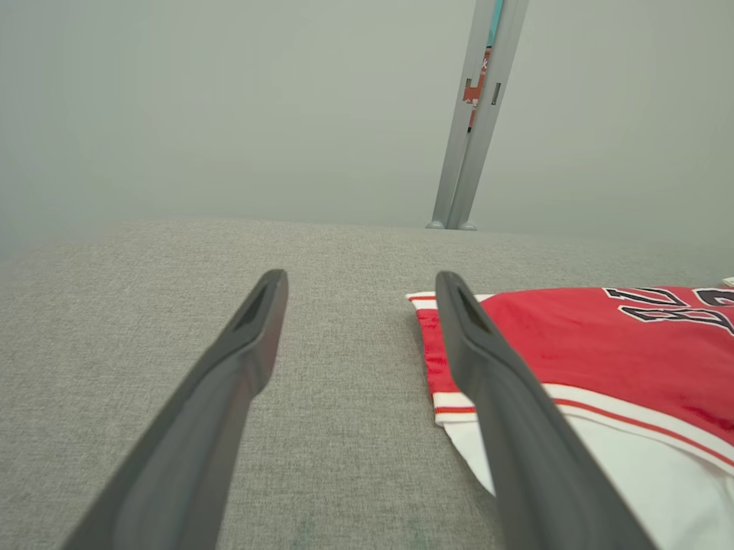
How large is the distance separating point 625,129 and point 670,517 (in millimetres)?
708

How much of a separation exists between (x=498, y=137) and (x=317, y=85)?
12.92 inches

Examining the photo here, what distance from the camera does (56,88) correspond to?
554 mm

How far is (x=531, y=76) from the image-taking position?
61.1cm

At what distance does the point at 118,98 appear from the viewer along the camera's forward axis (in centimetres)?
57.3

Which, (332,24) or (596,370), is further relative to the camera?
(332,24)

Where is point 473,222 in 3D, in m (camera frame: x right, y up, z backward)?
(0.213, 0.105, -0.755)

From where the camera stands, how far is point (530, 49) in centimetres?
58.8

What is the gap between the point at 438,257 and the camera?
0.362m

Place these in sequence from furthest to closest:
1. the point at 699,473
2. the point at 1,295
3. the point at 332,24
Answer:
the point at 332,24
the point at 1,295
the point at 699,473

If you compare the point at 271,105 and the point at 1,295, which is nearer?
the point at 1,295

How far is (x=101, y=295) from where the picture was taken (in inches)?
10.61

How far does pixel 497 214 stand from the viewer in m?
0.749

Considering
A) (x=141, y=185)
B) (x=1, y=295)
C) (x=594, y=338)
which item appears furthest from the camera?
(x=141, y=185)

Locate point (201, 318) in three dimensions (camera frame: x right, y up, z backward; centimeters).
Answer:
(-11.5, -3.0, -25.5)

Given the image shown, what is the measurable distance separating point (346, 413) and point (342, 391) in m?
0.014

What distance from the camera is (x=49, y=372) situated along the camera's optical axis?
208 millimetres

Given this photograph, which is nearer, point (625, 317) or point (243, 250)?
point (625, 317)

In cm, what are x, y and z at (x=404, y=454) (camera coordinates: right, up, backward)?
(1.9, -9.0, -19.1)

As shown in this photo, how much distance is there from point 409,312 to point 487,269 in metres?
0.109

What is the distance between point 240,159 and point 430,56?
359 millimetres

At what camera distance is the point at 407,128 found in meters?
0.641

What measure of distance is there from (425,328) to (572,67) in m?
0.609
